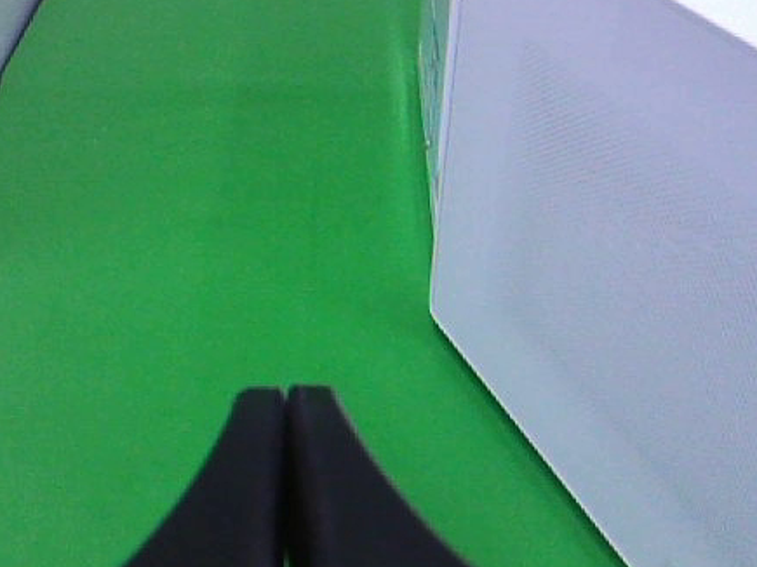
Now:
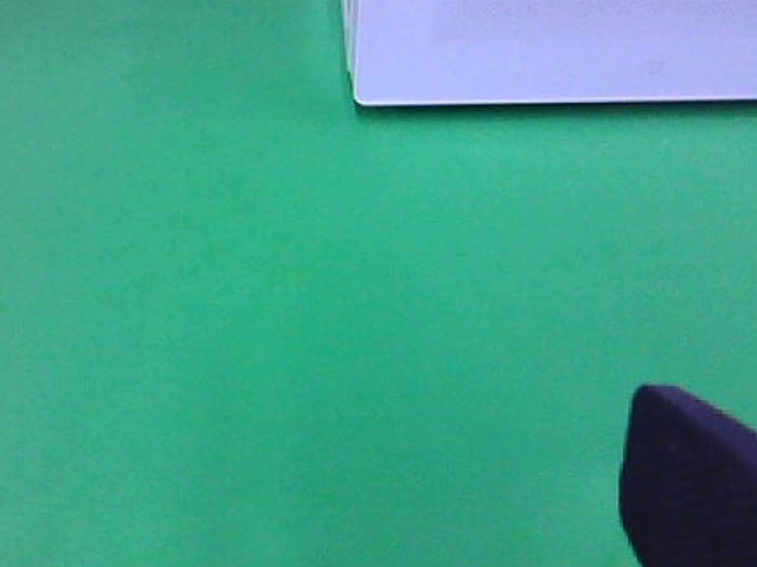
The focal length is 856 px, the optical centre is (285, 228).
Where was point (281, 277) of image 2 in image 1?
hidden
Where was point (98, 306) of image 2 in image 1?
out of view
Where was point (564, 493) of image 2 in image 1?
out of view
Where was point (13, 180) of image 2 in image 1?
[69, 405]
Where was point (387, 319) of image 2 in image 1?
out of view
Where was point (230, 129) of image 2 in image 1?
[308, 351]
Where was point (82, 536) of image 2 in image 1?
out of view
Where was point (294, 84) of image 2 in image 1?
[380, 297]
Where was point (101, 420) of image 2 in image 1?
out of view
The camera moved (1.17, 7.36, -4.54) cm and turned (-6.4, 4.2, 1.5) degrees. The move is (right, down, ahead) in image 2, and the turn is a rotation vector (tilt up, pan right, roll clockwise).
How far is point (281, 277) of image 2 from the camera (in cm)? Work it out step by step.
Match in image 1: hidden, so can't triangulate
Depth: about 43.9 cm
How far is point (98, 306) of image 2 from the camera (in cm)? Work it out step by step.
Match in image 1: out of view, so can't triangulate
Depth: about 43.4 cm
